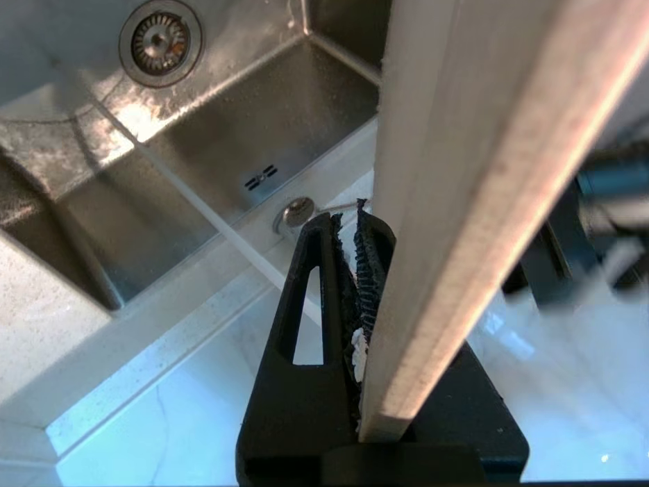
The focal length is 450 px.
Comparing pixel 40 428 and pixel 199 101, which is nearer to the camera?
pixel 40 428

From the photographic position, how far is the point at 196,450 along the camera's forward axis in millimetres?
550

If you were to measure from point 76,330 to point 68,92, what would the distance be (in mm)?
276

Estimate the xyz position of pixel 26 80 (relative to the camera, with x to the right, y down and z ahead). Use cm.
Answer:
(-32.4, -17.6, 47.3)

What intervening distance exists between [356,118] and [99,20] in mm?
347

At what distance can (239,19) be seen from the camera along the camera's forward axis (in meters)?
0.63

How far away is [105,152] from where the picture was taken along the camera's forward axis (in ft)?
2.02

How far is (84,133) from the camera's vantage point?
0.56 m

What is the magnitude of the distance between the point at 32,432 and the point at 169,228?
28.9cm

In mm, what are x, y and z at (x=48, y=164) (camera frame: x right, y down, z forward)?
(-351, -101, 555)

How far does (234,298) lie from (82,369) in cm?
22.3

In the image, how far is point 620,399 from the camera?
1.861 feet

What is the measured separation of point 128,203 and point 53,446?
1.054ft

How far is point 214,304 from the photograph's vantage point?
0.67 m

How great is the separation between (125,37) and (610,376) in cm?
72.7

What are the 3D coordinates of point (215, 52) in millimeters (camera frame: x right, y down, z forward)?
(-157, -274, 639)

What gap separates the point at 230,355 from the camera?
626 millimetres

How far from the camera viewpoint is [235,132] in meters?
0.64

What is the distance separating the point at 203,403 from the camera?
584 mm
